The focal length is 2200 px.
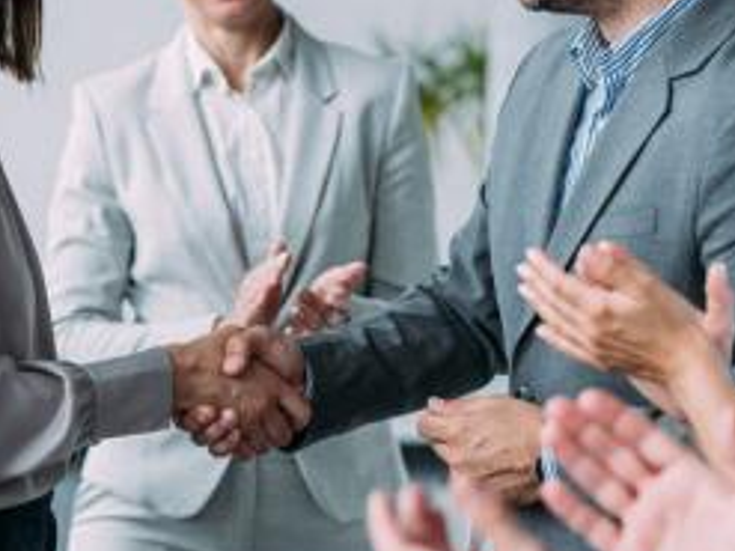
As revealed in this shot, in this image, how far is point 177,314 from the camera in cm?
349

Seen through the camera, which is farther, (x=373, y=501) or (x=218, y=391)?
(x=218, y=391)

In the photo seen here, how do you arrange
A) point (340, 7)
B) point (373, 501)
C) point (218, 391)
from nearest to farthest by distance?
1. point (373, 501)
2. point (218, 391)
3. point (340, 7)

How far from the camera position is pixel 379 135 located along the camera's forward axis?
3.58 metres

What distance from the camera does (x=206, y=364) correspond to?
282 centimetres

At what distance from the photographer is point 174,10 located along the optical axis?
8.04m

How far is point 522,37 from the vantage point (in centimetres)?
531

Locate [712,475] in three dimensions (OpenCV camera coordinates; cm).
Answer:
(23, 14, 154)

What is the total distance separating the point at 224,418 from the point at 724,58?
800 mm

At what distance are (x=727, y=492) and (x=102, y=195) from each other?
2135 millimetres

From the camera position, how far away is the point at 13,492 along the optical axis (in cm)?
246

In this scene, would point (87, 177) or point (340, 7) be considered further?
point (340, 7)

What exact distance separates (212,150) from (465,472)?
3.88 ft

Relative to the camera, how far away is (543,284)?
2.07m

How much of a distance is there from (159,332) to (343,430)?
0.48 metres

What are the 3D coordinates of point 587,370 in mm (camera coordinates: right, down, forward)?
(244, 106, 2499)

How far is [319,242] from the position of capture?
353 centimetres

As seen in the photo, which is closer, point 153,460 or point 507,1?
point 153,460

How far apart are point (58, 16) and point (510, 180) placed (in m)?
5.50

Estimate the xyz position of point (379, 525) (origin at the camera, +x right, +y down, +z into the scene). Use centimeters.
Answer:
(1, 16, 145)

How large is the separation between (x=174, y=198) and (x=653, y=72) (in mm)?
1163

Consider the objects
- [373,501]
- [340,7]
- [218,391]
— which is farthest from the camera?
[340,7]

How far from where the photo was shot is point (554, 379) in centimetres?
255
